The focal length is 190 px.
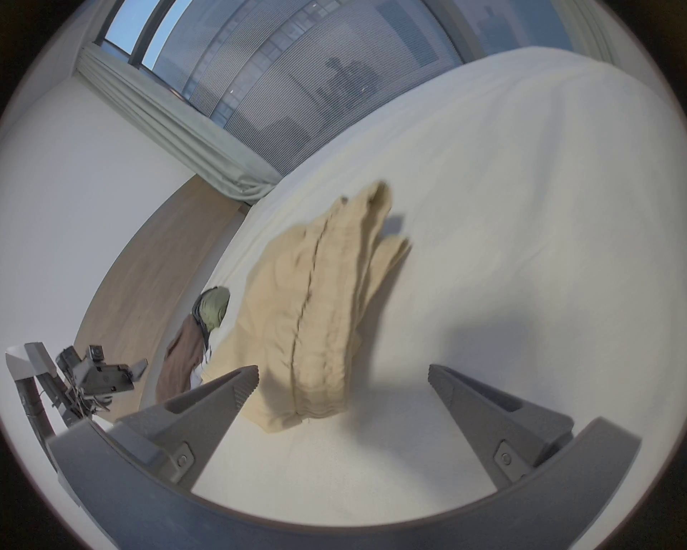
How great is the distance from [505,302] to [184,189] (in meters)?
1.417

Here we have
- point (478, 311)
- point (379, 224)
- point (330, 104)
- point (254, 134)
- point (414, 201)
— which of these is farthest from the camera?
point (254, 134)

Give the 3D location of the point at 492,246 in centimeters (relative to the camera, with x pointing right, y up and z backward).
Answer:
(9.4, 1.8, -9.5)

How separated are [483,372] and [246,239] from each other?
0.736 metres

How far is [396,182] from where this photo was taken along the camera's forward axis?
204 millimetres

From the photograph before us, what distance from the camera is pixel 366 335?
0.126 metres

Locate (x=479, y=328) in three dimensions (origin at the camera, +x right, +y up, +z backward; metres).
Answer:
(0.071, -0.027, -0.081)

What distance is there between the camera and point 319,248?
115mm

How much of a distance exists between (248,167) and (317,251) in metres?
1.209

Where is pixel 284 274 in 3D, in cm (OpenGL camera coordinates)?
(-4.0, 0.1, -12.6)

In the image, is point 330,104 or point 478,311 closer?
point 478,311

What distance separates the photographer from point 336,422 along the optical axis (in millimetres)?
104

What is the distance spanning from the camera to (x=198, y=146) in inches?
31.16

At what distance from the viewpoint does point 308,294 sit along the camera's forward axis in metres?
0.108

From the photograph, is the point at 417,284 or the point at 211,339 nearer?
the point at 417,284

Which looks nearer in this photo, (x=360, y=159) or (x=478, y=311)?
(x=478, y=311)

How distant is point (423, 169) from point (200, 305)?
1.879 ft

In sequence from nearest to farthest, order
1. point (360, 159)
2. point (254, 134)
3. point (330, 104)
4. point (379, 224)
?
point (379, 224)
point (360, 159)
point (330, 104)
point (254, 134)

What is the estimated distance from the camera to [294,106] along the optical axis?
0.803 meters

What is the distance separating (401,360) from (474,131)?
26.5 cm

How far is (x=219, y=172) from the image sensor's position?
0.933m

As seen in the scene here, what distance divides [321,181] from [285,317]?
0.399 m

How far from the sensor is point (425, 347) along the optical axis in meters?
0.095
